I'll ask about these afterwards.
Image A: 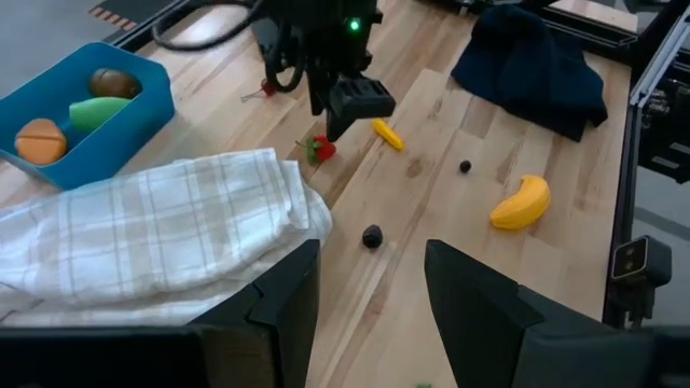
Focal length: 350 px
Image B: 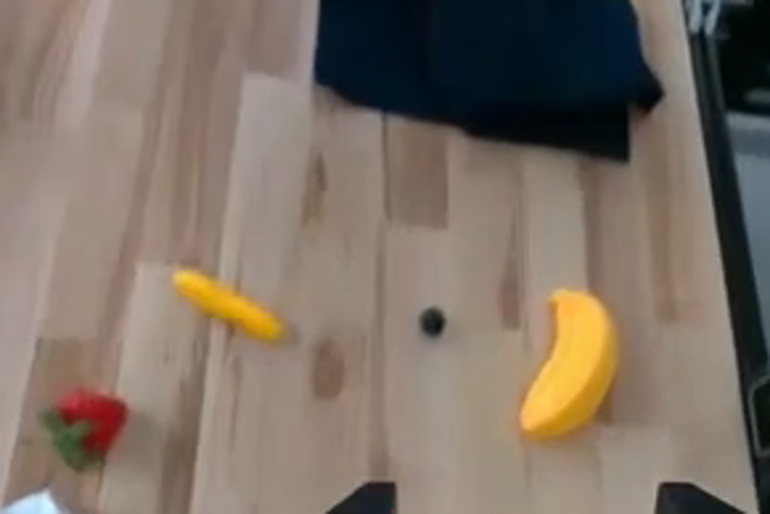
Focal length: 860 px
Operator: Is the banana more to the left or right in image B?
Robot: right
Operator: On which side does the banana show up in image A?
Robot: right
